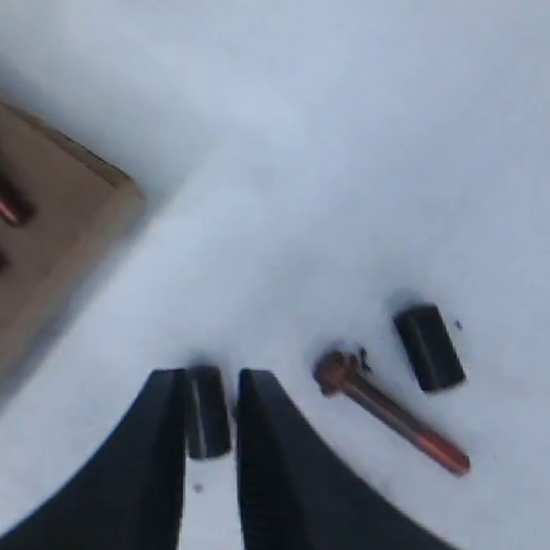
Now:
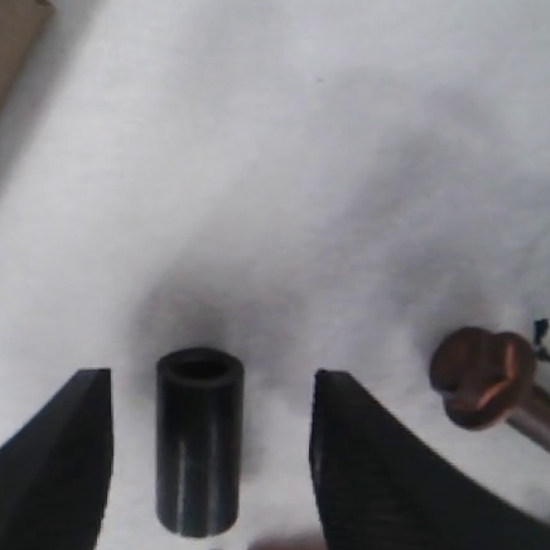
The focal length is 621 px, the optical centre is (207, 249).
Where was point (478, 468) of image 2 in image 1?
[337, 427]
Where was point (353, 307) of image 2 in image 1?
[278, 341]
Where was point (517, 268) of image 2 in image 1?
[349, 324]
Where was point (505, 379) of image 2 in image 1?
[344, 365]
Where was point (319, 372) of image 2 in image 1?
on the gripper
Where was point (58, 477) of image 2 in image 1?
on the gripper
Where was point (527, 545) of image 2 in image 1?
on the gripper
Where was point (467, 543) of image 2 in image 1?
on the gripper
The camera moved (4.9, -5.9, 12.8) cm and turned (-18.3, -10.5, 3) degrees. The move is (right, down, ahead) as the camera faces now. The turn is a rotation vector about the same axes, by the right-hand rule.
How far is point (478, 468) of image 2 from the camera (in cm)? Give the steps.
Same point in image 1: (337, 427)
Lens distortion: small
With the camera's turn undone = (337, 427) rotated by (18.3, 10.5, -3) degrees = (460, 218)
Parallax in y = 218 - 468 = -250 px
Pixels from centre = 218 - 249 = -31 px
Depth = (focal length · move down - pixels from centre · move ahead) / parallax = (621 · (-5.9) - (-31) · 12.8) / (-250) = (-3663.9 - (-396.8)) / (-250) = -3267.1 / (-250) = 13.1 cm
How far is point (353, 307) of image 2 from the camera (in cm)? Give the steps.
Same point in image 1: (278, 341)
Lens distortion: small
With the camera's turn undone = (278, 341) rotated by (18.3, 10.5, -3) degrees = (398, 133)
Parallax in y = 133 - 307 = -174 px
Pixels from centre = 133 - 249 = -116 px
Depth = (focal length · move down - pixels from centre · move ahead) / parallax = (621 · (-5.9) - (-116) · 12.8) / (-174) = (-3663.9 - (-1484.8)) / (-174) = -2179.1 / (-174) = 12.5 cm
